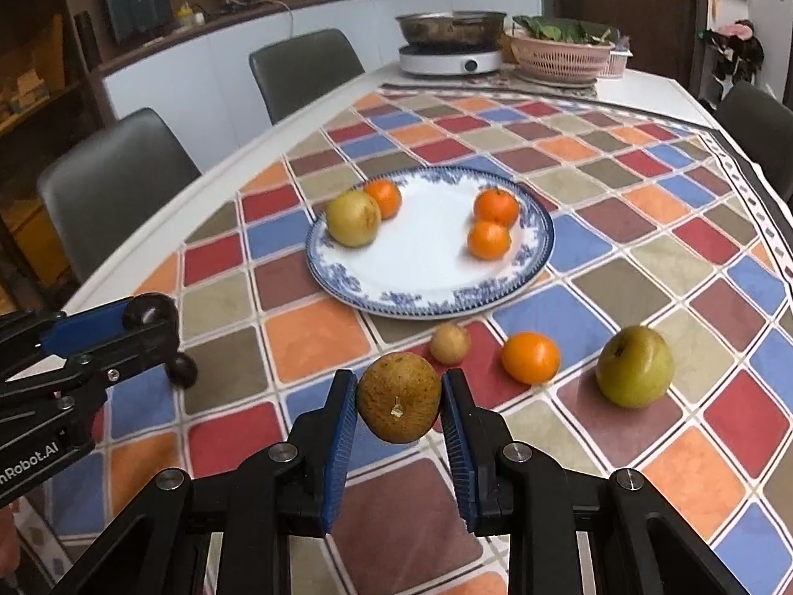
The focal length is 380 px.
Q: To nest the green pear at (635,366) onto the yellow pear at (354,218), which horizontal direction must the green pear at (635,366) move as the camera sees it: left or right?
A: left B: right
A: A
Q: Using column numbers that increase to the right, is the column of the green pear at (635,366) the smaller number compared with the brown rough-skinned fruit at (399,397)?
A: no B: yes
A: A
Q: If paint floods the photo upward from the bottom, does the brown rough-skinned fruit at (399,397) stay clear of it longer than the yellow pear at (354,218)?
A: yes B: no
A: B
Q: Rebuilding this photo as paper cutout layers, should the yellow pear at (354,218) be placed in front of the brown rough-skinned fruit at (399,397)?
A: no B: yes
A: A
